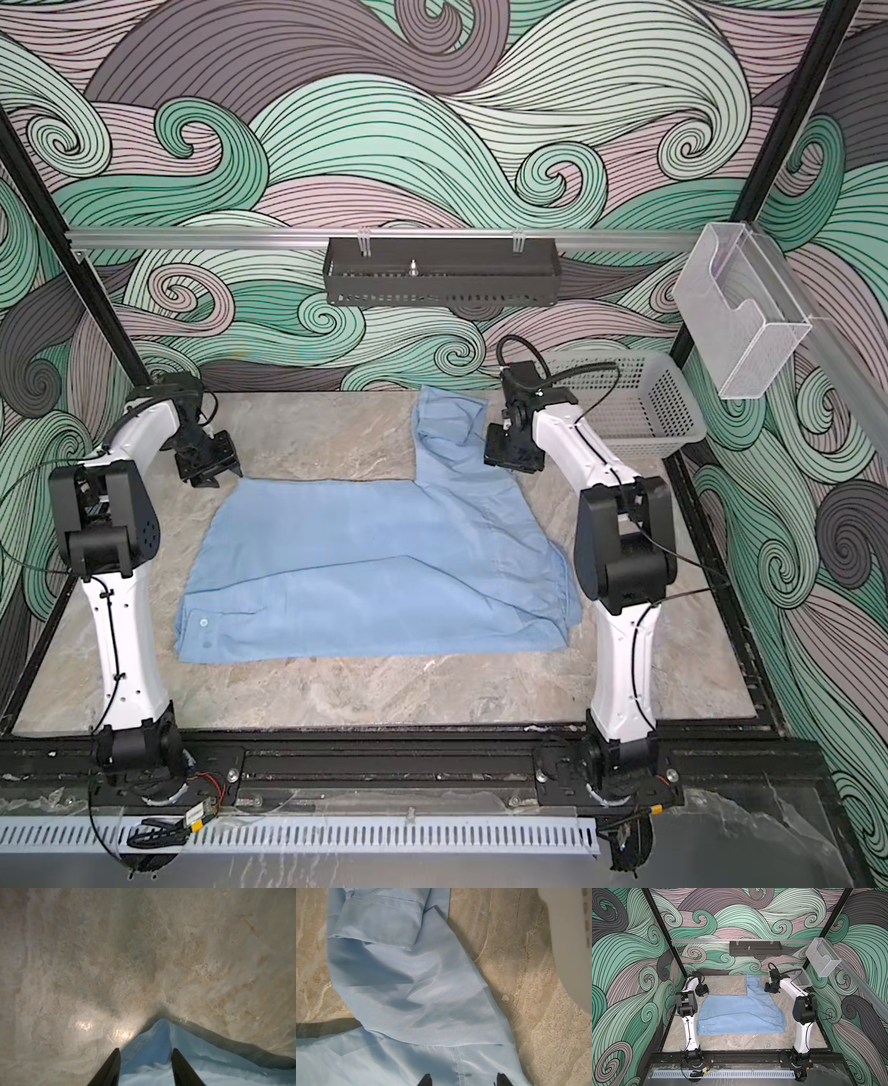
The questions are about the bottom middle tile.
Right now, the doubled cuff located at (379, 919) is 188 mm from the gripper tips.
